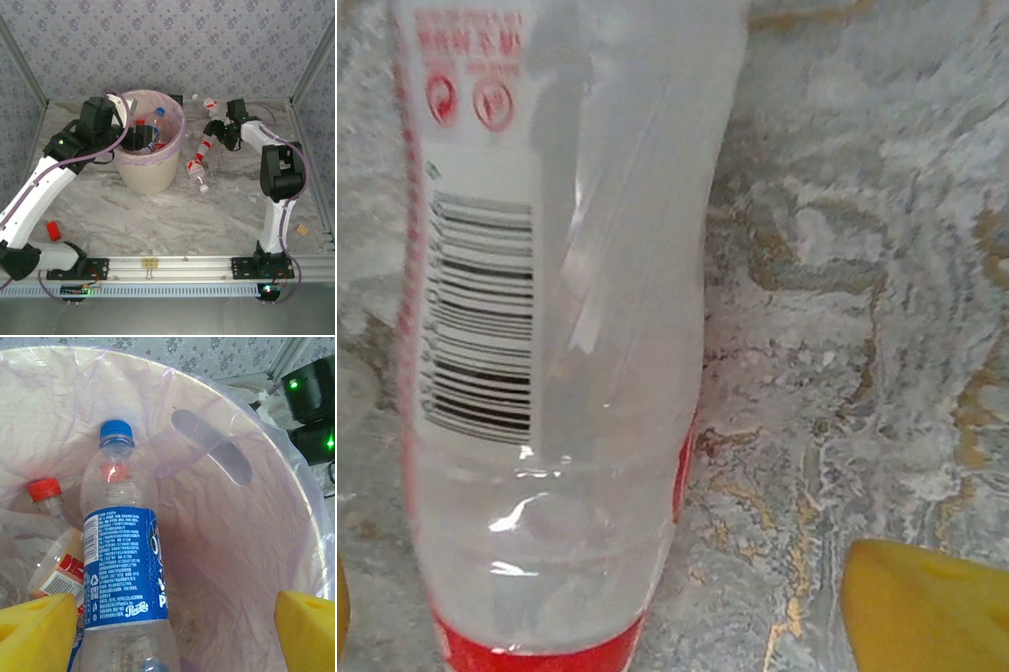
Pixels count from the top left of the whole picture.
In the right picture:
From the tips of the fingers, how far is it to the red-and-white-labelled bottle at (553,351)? 34 millimeters.
